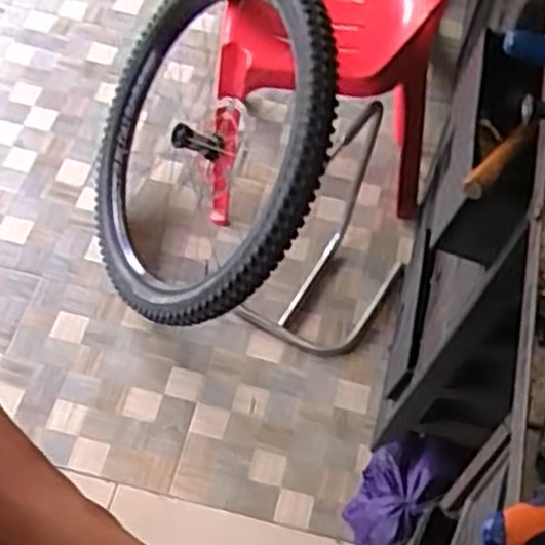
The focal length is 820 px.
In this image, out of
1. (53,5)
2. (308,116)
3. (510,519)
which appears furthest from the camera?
(53,5)

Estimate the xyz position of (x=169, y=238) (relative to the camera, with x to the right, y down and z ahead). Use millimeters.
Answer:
(-226, -73, 1823)

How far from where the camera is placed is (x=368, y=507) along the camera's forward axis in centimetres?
143.3

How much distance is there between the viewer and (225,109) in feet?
5.419

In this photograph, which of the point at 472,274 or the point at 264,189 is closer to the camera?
the point at 472,274

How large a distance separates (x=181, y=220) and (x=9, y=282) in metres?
0.390

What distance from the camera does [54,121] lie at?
2044 mm

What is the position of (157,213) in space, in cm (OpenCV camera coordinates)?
(-25.6, -12.9, 185.0)

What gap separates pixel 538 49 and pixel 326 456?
0.901m

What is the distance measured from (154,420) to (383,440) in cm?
44.8

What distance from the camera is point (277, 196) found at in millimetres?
1350

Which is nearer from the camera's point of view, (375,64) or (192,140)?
(192,140)

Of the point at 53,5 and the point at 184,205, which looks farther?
the point at 53,5

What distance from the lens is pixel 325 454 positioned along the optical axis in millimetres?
1570

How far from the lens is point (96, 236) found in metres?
1.799

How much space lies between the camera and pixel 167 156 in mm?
1900

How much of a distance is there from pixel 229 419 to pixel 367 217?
640mm

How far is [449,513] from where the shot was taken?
91.3cm

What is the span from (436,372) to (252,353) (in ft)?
1.576

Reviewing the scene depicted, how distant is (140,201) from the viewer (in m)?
1.889

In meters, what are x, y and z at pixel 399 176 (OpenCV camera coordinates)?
(0.312, -0.235, 2.067)

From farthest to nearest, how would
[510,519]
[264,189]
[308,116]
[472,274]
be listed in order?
[264,189], [308,116], [472,274], [510,519]

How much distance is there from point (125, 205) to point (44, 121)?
39.9 cm
